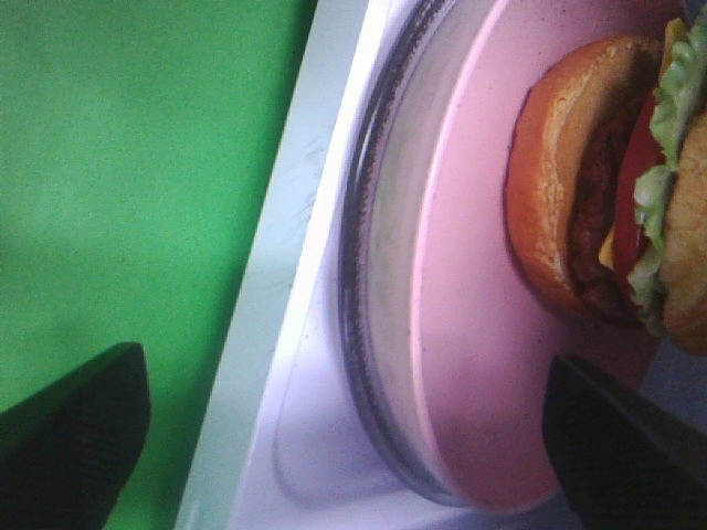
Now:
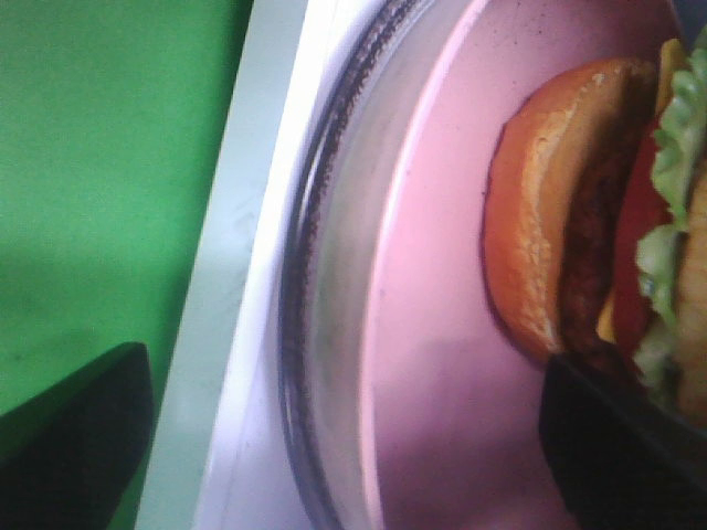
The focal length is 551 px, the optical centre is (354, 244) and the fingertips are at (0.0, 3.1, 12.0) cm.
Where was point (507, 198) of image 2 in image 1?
[529, 148]
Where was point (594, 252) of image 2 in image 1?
[600, 193]
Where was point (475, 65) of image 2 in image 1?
[509, 36]
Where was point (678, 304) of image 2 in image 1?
[666, 232]
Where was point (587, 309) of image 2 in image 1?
[591, 241]
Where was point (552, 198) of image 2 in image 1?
[568, 148]
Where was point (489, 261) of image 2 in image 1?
[511, 205]
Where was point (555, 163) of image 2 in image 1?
[571, 119]
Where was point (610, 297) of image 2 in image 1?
[611, 230]
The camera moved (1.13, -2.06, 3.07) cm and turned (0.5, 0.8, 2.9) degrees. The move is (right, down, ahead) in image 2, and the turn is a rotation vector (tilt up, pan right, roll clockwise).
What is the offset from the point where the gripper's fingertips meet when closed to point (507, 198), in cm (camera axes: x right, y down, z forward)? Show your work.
Match in image 1: (529, 148)
Lens distortion: small
Corrected for the turn = (529, 148) rotated by (-0.5, -0.8, -2.9) degrees = (515, 145)
Shift in y = 145 - 198 = -53 px
Pixels from centre = 145 - 244 = -99 px
Depth = (focal length * move down - pixels from centre * move ahead) / shift = (551 * (-2.06) - (-99) * 3.07) / (-53) = (-1135.06 - (-303.93)) / (-53) = -831.13 / (-53) = 15.7 cm
Right of the camera = (x - centre x) * depth / focal length = (507 - 354) * 15.7 / 551 = 4.4 cm
Down from the camera = (y - centre y) * depth / focal length = (198 - 244) * 15.7 / 551 = -1.3 cm
Offset = (right, down, depth) - fingertips = (4.4, -1.3, 15.7) - (0.0, 3.1, 12.0) = (4.4, -4.4, 3.7) cm
Would closing now pinch that exact spot? no
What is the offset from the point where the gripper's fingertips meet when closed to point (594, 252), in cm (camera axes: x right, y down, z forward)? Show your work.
Match in image 1: (600, 193)
Lens distortion: small
Corrected for the turn = (600, 193) rotated by (-0.5, -0.8, -2.9) degrees = (588, 186)
Shift in y = 186 - 252 = -66 px
Pixels from centre = 186 - 244 = -58 px
Depth = (focal length * move down - pixels from centre * move ahead) / shift = (551 * (-2.06) - (-58) * 3.07) / (-66) = (-1135.06 - (-178.06)) / (-66) = -957 / (-66) = 14.5 cm
Right of the camera = (x - centre x) * depth / focal length = (594 - 354) * 14.5 / 551 = 6.3 cm
Down from the camera = (y - centre y) * depth / focal length = (252 - 244) * 14.5 / 551 = 0.2 cm
Offset = (right, down, depth) - fingertips = (6.3, 0.2, 14.5) - (0.0, 3.1, 12.0) = (6.3, -2.9, 2.5) cm
Would closing now pinch that exact spot? no
